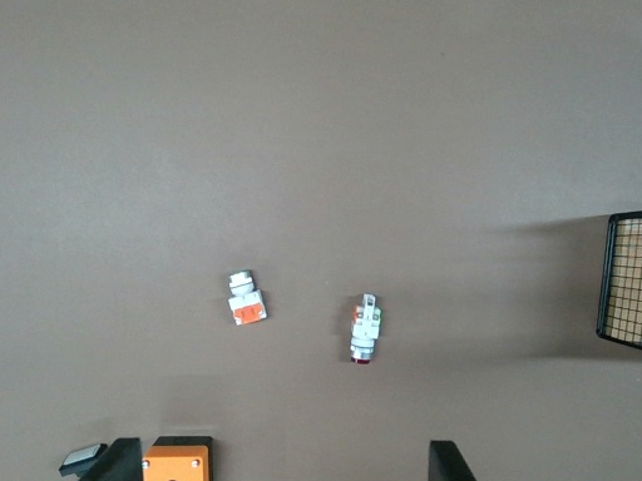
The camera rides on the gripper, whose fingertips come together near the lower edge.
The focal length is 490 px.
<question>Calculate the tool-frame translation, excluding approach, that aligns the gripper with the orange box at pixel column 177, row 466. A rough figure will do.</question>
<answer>Left by 6 in; down by 7 in.</answer>
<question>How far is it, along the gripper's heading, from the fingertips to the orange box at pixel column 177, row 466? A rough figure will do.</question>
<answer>15 in.</answer>
